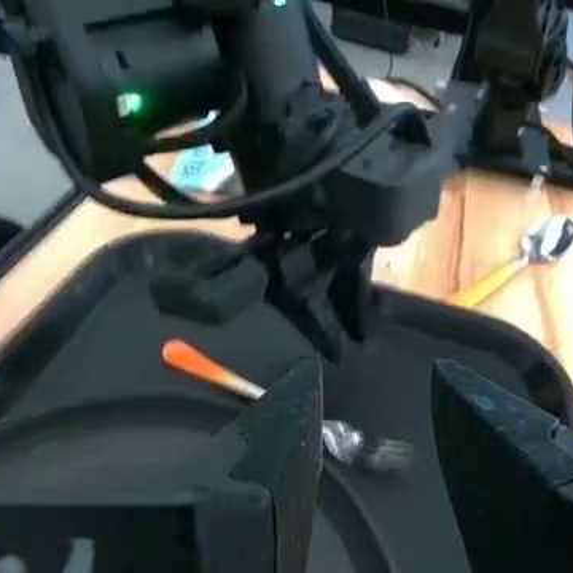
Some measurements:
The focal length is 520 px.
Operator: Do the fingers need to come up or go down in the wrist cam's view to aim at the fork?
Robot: down
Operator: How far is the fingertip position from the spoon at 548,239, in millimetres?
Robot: 419
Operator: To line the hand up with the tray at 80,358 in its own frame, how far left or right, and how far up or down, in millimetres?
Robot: left 174; down 101
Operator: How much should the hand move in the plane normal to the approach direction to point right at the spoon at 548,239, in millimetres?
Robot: right 187; down 68
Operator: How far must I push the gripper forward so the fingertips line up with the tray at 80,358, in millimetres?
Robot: 197
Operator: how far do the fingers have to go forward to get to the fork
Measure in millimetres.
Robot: 162
